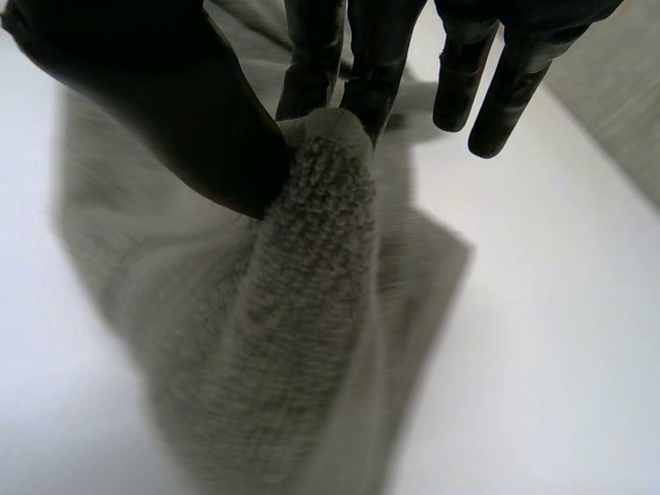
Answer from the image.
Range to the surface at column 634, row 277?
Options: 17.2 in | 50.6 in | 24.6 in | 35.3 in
17.2 in
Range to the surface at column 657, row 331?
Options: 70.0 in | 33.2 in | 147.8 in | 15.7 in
15.7 in
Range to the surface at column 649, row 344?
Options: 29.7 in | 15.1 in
15.1 in
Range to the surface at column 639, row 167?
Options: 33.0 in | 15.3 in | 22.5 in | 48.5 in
22.5 in
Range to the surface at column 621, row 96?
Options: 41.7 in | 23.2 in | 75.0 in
23.2 in
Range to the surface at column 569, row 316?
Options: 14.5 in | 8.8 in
14.5 in
